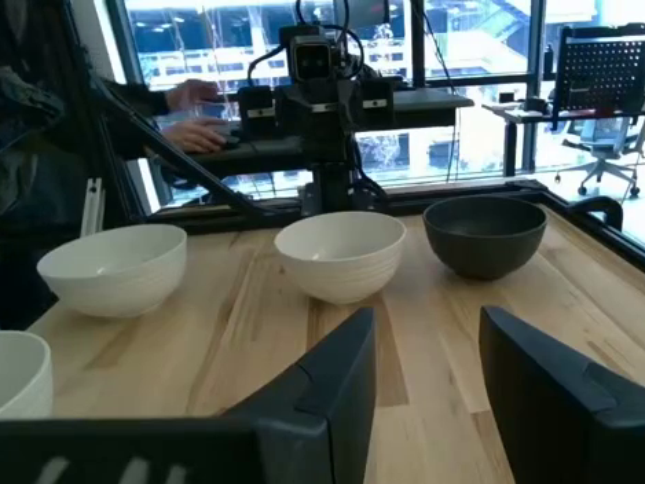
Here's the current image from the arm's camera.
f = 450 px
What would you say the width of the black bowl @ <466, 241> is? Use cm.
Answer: 12.9 cm
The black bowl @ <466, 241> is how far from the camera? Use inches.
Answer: 19.7 in
